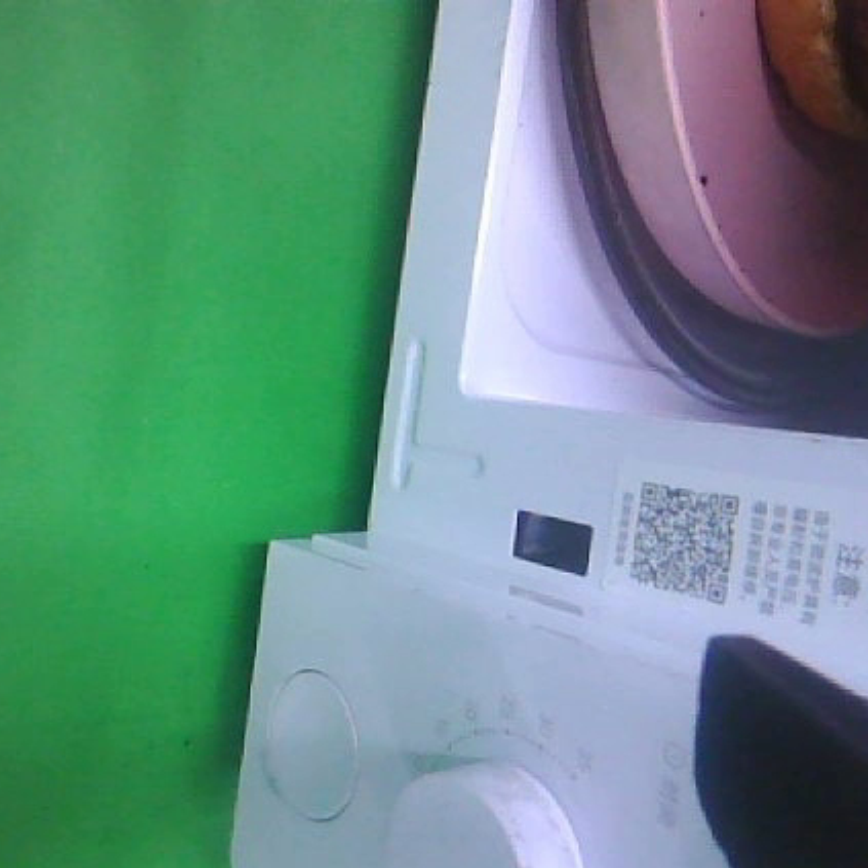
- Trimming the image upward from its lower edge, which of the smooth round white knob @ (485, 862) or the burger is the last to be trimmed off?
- The burger
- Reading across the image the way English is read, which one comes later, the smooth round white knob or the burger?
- The burger
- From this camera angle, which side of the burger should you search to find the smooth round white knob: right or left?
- Left
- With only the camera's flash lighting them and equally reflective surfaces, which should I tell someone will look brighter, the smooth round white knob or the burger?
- The smooth round white knob
